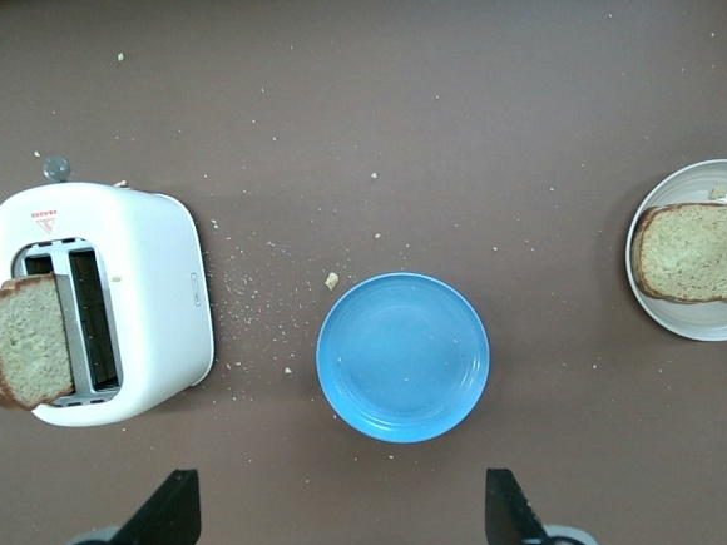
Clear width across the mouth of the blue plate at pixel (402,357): 18 cm
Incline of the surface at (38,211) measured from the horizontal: 2°
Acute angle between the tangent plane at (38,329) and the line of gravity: 1°
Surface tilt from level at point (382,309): 9°
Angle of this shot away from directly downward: 5°
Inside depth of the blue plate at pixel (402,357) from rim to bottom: 2 cm
